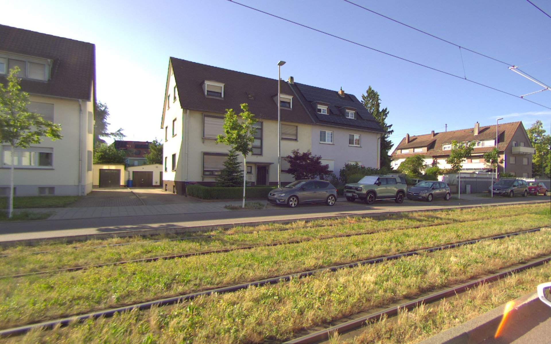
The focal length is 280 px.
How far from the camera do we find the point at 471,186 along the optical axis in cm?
3183

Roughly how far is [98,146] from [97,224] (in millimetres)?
35853

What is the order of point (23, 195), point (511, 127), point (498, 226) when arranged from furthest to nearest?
point (511, 127) > point (23, 195) > point (498, 226)

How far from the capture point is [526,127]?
2523 inches

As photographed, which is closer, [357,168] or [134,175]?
[357,168]

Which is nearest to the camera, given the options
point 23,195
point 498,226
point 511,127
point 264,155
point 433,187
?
point 498,226

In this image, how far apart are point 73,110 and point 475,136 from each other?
2446 inches

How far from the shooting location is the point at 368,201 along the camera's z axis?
17815 mm

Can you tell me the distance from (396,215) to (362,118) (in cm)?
2247

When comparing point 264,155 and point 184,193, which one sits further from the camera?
point 264,155

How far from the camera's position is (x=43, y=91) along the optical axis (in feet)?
55.6

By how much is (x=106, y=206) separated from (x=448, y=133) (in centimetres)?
6718

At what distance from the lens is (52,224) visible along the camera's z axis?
27.6 ft

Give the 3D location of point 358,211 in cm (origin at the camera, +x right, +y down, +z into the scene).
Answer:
(350, 156, 1228)

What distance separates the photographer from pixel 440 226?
863cm

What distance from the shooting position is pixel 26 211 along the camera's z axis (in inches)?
400

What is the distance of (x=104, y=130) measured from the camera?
160 ft

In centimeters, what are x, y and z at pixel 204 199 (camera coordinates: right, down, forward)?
(-427, 143, 1644)

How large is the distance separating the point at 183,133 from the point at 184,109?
5.73ft

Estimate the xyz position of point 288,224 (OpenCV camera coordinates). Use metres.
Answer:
(0.35, 1.50, 8.84)

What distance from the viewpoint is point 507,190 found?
88.9 ft

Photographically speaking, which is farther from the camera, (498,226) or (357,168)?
(357,168)

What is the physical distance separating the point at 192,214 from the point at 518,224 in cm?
1137
